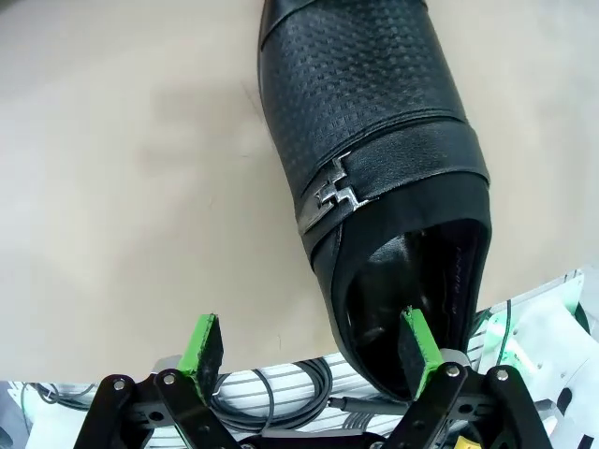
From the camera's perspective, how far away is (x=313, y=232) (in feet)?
0.453

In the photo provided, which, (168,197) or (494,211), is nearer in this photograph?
(168,197)

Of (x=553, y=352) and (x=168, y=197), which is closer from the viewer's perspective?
(x=168, y=197)

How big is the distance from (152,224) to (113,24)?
0.126 meters

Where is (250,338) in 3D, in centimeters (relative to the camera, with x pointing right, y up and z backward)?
(-3.5, -7.8, -23.2)

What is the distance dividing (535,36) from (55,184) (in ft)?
1.163

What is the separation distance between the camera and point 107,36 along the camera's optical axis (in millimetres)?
153

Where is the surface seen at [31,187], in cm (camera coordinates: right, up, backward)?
(-17.9, 2.7, -17.5)

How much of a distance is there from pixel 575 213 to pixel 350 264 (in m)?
0.261

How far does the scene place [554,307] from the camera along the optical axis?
433mm

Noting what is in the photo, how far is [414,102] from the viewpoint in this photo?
11.9 cm

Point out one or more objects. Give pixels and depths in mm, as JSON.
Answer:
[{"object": "metal-buckled strap", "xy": [374, 140], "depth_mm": 120}]

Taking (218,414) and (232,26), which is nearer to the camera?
(232,26)

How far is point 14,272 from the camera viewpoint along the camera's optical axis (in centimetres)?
19.2

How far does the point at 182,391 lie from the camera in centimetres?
8.8

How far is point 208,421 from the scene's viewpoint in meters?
0.077

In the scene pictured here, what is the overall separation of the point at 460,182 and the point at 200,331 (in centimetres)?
10.9

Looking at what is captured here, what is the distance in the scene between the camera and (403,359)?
12.5 cm
